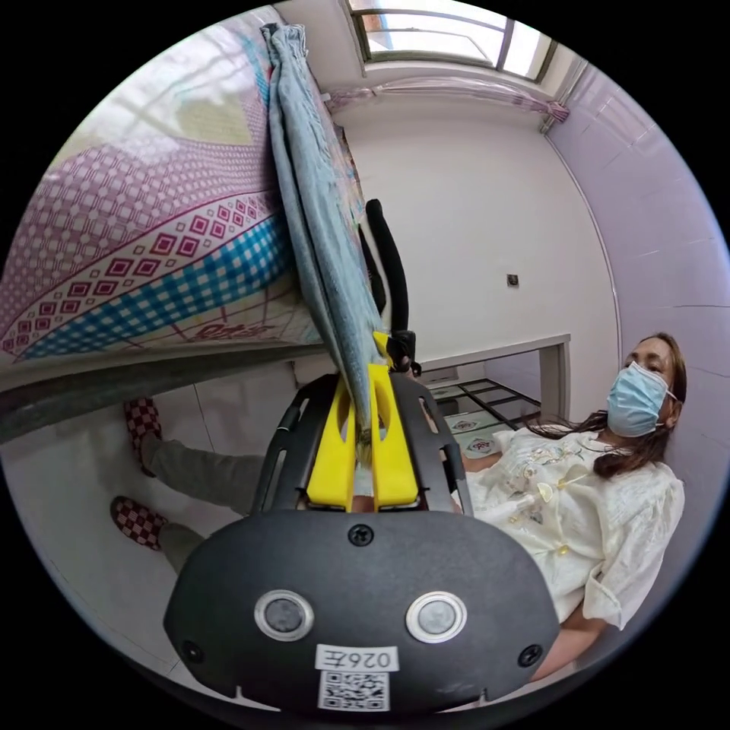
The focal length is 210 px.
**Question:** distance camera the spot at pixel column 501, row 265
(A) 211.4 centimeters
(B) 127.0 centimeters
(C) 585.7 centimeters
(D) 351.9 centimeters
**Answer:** B

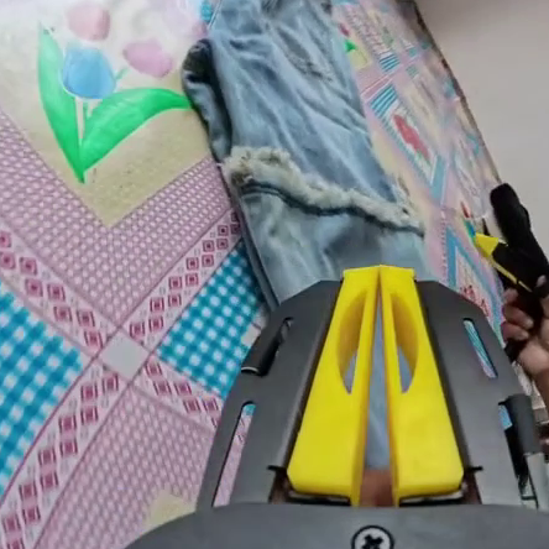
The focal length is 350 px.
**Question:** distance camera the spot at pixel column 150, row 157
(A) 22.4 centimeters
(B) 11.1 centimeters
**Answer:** A

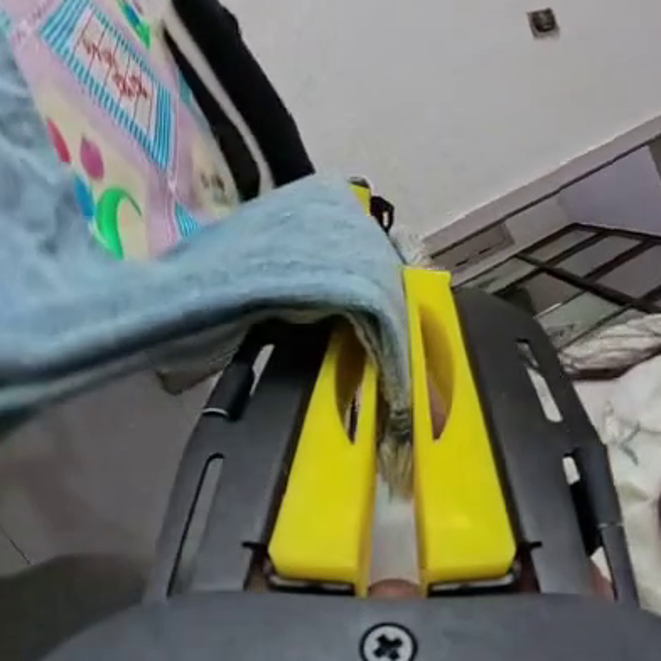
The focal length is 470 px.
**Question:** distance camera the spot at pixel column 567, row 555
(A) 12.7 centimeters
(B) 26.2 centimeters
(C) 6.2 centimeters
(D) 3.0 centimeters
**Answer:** C

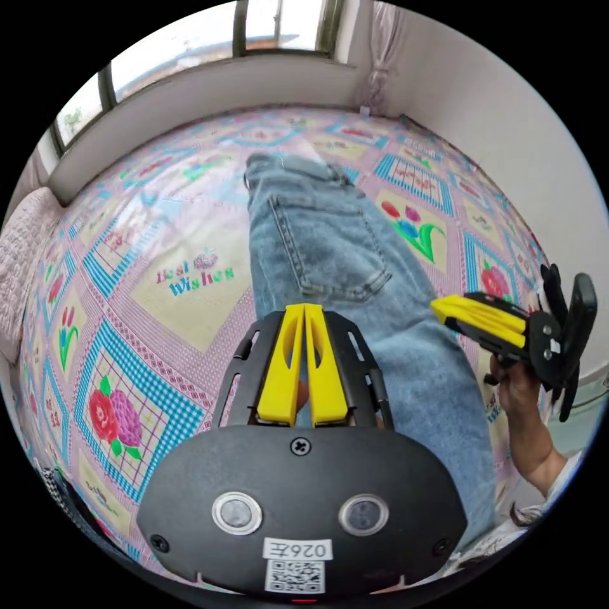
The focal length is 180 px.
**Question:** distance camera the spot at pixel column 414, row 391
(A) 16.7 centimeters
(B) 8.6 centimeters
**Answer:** A

